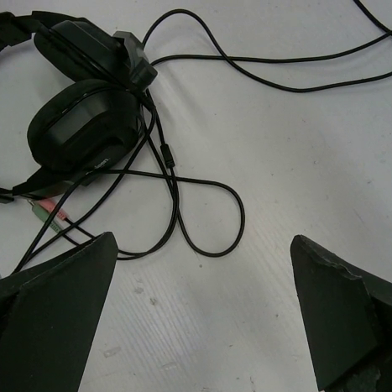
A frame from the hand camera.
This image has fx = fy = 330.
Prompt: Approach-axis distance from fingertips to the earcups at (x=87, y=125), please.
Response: 10.9cm.

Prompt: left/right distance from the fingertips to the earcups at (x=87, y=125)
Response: 8.6cm to the left.

